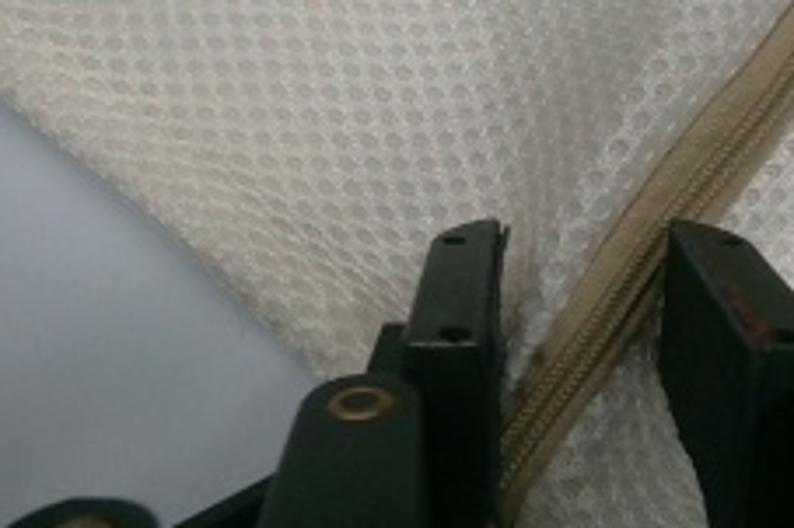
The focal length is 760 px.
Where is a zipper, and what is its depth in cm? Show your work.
Position in the image: (697, 180)
Edges: (686, 134), (749, 178)
Apparent size = sqrt((749 - 686)**2 + (178 - 134)**2) = 77 px
Actual size ~ 1.1 cm
Distance = focal length * actual size / apparent size = 760 * 1.1 / 77 = 10.9 cm
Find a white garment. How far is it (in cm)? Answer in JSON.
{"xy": [365, 36], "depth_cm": 11.7}
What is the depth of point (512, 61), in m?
0.113
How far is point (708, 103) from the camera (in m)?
0.102
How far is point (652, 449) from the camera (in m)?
0.094
